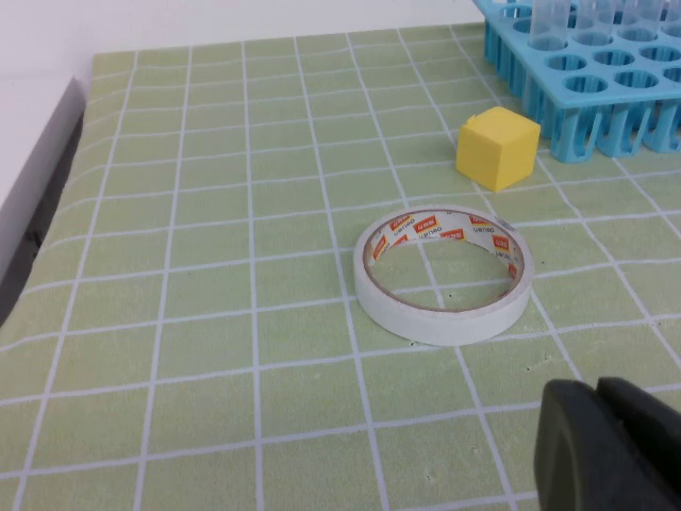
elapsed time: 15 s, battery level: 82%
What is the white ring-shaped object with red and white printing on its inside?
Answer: A roll of tape.
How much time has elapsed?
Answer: The elapsed time is 15 seconds.
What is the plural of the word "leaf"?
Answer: The plural of "leaf" is "leaves".
please estimate depth for pixel (553, 171)
Answer: Approx. 460 millimetres
Estimate depth: pixel (56, 368).
Answer: Approx. 332 millimetres
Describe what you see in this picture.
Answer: A roll of white tape and a yellow block sit on a green surface with a pale grid, with a blue rack at the top right and part of a dark gripper at the bottom right.
Distance of pixel (158, 23) from the lens?
Answer: Approx. 654 millimetres
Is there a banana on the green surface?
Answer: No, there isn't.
Give the depth of the tape roll at (444, 273) relative to the camera.
Answer: Approx. 379 millimetres
